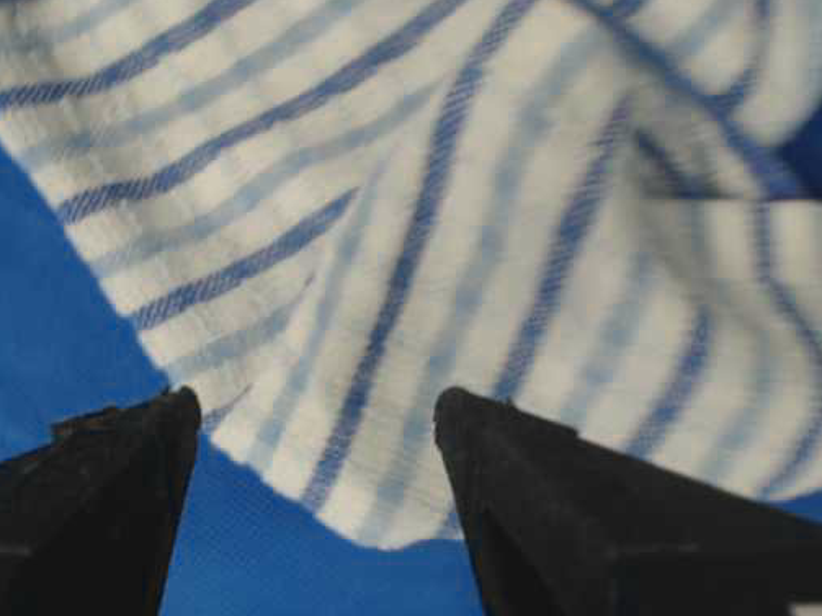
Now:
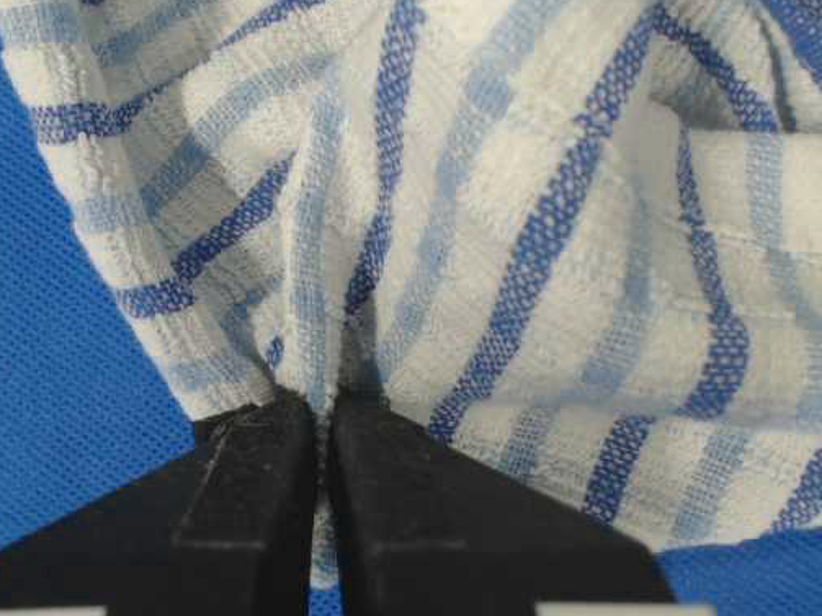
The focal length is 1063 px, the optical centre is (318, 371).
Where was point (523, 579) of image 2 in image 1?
on the gripper
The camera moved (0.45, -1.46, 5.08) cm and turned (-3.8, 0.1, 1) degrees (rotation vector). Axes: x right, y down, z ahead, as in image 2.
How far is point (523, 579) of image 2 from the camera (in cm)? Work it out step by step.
Match in image 1: it moves with the camera, so can't triangulate
Estimated depth ≈ 7.8 cm
